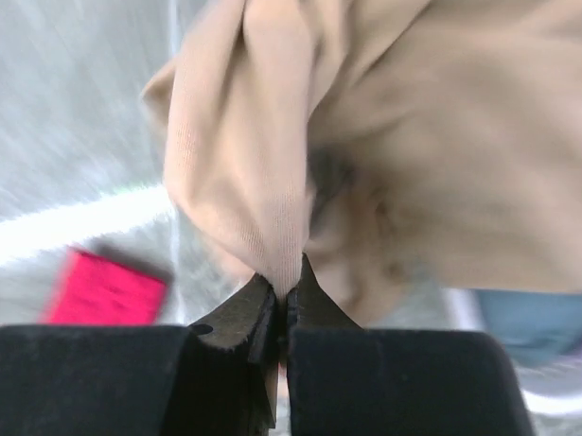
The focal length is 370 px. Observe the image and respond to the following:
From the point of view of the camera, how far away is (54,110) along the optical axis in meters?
0.24

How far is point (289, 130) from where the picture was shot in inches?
4.68

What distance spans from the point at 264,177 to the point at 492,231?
0.377 feet

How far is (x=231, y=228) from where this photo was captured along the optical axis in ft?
0.41

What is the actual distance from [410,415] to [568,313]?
9.67 inches

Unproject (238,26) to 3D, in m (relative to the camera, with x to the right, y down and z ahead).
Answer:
(-0.018, -0.067, 0.130)

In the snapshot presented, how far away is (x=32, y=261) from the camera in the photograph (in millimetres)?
251

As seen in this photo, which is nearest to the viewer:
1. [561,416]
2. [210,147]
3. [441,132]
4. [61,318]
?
[210,147]

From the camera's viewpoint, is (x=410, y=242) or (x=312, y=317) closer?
(x=312, y=317)

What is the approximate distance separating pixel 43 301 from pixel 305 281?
0.754 ft

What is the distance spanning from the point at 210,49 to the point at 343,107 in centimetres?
6.9

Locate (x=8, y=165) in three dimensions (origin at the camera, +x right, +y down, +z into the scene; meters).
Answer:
(-0.183, -0.034, 0.242)

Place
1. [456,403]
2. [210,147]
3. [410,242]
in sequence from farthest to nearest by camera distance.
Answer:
[410,242]
[210,147]
[456,403]

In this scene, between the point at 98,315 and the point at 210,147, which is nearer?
the point at 210,147

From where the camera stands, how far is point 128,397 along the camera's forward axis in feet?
0.10

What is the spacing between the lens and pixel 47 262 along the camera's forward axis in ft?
0.83

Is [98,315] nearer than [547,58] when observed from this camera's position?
No

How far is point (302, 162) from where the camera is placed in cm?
11.9

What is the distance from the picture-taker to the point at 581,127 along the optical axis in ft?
0.45

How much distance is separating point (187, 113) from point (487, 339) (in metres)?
0.12

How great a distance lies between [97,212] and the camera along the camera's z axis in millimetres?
252

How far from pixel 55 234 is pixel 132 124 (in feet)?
0.29

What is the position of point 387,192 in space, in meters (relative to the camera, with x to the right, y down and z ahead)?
(0.054, -0.014, 0.206)
